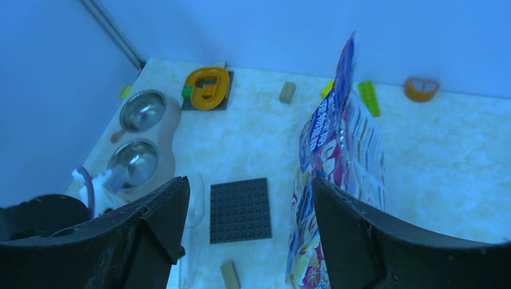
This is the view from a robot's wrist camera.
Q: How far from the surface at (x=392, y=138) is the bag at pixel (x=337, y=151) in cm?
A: 36.8 centimetres
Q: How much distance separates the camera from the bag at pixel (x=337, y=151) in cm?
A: 26.0 centimetres
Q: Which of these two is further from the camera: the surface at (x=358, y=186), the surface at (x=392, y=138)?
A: The surface at (x=392, y=138)
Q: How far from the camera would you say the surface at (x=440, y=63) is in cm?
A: 53.0 centimetres
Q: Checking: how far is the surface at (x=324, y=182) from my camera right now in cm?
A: 13.3 centimetres
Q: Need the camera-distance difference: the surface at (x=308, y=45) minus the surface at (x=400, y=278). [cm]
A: 53.9 centimetres
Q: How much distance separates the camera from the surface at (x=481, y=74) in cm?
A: 52.2 centimetres
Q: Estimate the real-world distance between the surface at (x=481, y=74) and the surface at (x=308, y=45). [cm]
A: 35.7 centimetres
